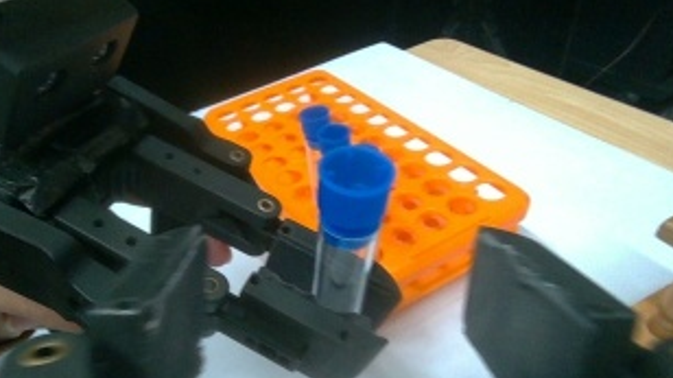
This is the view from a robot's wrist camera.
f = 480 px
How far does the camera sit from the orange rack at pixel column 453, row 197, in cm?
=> Depth: 28.3 centimeters.
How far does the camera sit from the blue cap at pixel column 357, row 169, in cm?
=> Depth: 10.3 centimeters.
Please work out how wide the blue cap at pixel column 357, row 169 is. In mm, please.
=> I'd put it at 14 millimeters.
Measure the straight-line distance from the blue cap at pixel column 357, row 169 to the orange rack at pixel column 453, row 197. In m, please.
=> About 0.199 meters apart.
